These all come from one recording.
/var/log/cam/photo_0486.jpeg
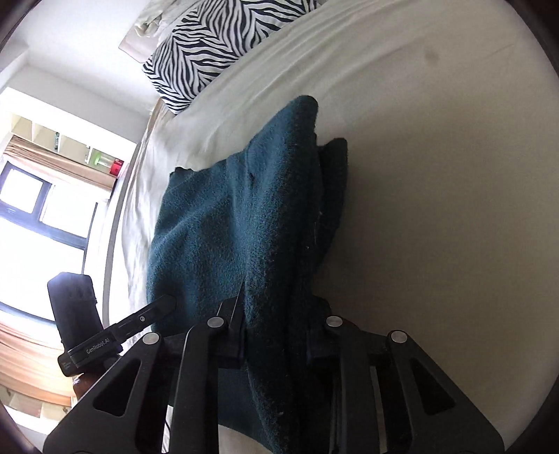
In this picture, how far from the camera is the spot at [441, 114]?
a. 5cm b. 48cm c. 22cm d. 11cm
d
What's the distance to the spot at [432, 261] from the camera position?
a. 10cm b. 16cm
a
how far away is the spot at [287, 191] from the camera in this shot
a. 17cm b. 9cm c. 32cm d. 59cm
b
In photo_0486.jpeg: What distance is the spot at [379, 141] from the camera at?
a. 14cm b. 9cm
a
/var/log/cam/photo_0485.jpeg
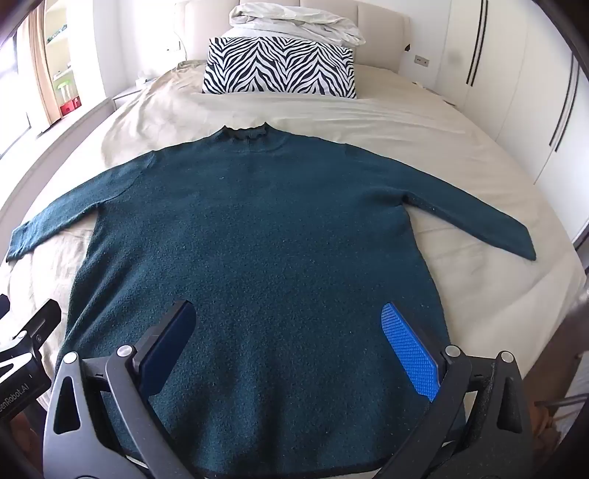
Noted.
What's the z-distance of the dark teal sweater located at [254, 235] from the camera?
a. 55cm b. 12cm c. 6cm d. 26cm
d
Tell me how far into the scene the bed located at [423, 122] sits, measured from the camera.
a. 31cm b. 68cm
b
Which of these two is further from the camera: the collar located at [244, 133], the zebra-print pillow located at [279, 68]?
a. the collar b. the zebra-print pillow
b
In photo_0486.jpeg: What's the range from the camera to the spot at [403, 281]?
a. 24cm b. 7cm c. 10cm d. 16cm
c
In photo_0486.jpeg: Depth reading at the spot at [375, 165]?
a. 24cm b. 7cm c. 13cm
c
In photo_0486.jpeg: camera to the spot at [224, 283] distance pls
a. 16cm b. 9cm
a
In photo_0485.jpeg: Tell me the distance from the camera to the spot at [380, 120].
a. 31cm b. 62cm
b
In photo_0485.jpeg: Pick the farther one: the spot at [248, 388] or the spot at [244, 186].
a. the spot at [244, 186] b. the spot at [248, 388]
a
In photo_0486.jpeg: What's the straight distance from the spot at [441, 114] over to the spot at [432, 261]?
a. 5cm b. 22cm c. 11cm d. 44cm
c
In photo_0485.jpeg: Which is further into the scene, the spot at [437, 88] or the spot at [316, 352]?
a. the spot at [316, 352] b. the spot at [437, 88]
b
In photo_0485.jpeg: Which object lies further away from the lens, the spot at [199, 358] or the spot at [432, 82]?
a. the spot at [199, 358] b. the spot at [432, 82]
b
